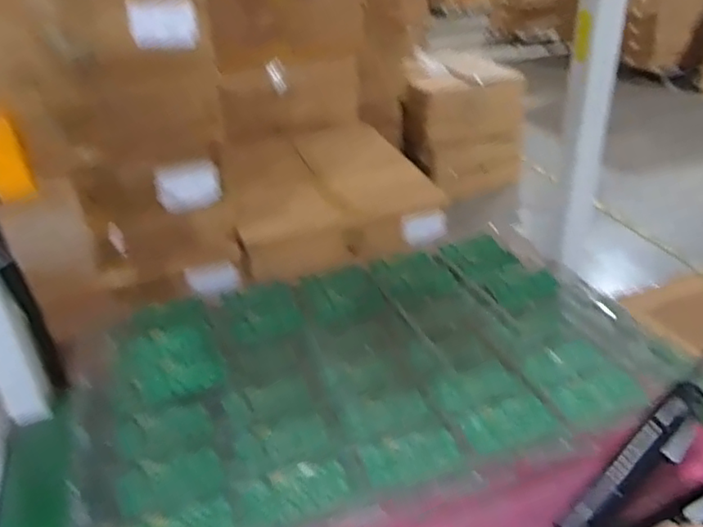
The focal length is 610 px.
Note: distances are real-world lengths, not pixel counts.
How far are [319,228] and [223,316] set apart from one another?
0.719 metres

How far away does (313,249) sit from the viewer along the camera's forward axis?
145.6 centimetres

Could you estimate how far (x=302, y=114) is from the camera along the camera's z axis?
6.442ft

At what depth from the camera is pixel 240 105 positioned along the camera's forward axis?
68.95 inches

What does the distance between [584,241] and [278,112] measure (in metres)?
1.331

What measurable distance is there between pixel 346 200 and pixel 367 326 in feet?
2.704

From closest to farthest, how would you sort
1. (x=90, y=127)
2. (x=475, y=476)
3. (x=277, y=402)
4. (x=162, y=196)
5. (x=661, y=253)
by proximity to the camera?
1. (x=475, y=476)
2. (x=277, y=402)
3. (x=90, y=127)
4. (x=162, y=196)
5. (x=661, y=253)

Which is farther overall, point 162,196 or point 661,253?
point 661,253

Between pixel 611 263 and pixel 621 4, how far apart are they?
1862 millimetres

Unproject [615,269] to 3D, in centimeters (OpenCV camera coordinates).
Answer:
(105.5, 2.5, 242.2)

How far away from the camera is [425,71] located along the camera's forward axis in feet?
9.124

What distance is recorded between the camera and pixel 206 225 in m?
1.295

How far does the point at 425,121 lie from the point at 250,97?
105.8cm

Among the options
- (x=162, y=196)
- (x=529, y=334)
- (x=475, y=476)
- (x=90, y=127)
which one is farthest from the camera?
(x=162, y=196)

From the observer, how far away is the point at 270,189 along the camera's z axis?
1578 millimetres

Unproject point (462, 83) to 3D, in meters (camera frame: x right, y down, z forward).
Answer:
(0.485, -0.781, 2.662)

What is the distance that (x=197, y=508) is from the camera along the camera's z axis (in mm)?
570

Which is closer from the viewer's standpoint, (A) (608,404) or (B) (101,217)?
(A) (608,404)

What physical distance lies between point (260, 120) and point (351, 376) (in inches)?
52.55

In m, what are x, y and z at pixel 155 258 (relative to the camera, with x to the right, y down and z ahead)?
(-0.411, -0.009, 1.293)

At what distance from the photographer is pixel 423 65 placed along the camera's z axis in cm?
278.6

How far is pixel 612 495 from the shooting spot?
0.538 meters

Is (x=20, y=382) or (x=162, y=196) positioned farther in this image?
(x=162, y=196)
